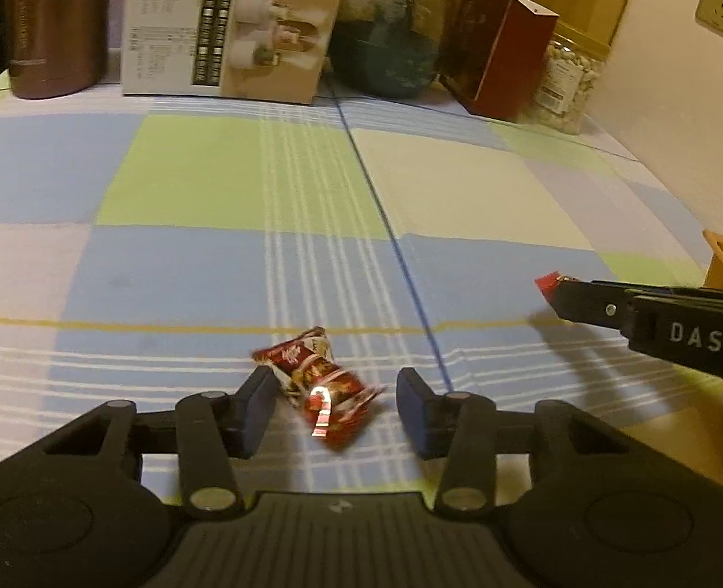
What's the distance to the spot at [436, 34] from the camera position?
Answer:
Close to 37.6 cm.
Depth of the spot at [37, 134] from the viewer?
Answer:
Close to 24.6 cm.
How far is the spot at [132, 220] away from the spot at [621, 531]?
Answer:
Somewhere around 24.4 cm.
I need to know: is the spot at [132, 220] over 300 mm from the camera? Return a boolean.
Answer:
False
